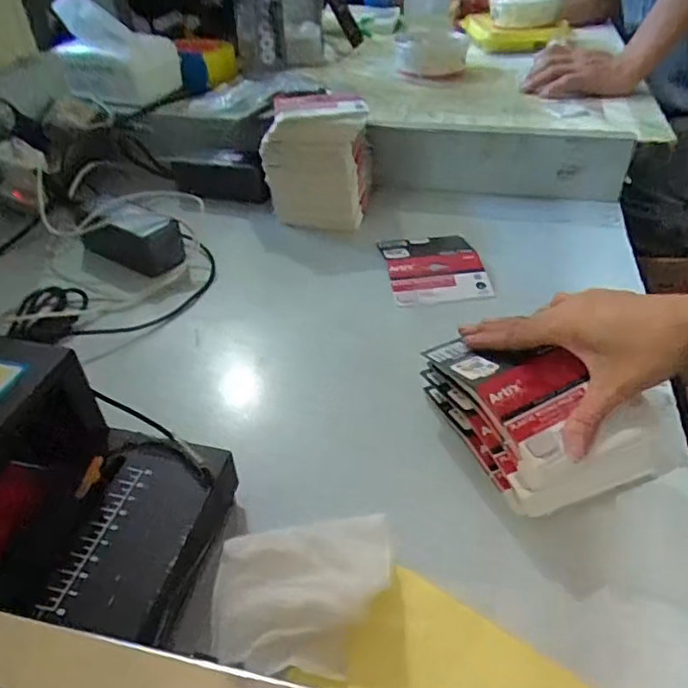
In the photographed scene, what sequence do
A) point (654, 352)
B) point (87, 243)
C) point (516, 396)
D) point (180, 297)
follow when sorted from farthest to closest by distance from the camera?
1. point (87, 243)
2. point (180, 297)
3. point (516, 396)
4. point (654, 352)

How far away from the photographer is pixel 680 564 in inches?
13.67

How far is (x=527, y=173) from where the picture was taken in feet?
2.311

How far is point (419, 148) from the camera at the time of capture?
0.711 metres

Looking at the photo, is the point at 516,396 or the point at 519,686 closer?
the point at 519,686

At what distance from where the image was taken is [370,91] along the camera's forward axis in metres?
0.902

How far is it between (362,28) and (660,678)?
3.959 feet

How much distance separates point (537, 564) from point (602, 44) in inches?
46.56

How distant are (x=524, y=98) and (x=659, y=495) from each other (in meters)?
0.634

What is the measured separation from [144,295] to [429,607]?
0.417 metres

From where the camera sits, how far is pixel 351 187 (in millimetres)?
673

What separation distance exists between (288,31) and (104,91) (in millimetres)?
387

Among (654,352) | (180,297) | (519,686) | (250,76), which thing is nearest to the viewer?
(519,686)

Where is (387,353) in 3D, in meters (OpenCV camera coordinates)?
(0.039, 0.009, 0.511)

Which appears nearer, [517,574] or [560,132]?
[517,574]

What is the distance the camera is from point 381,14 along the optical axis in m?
1.178

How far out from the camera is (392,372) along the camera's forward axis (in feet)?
1.619

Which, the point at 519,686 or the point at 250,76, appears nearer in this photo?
the point at 519,686

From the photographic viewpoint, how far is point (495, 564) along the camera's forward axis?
34.8 centimetres

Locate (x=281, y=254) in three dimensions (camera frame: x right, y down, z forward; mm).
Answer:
(-71, -103, 649)

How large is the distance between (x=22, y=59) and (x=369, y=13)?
2.295ft

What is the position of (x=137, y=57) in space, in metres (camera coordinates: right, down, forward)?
(-0.300, -0.417, 0.828)

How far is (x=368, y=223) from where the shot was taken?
69.7cm
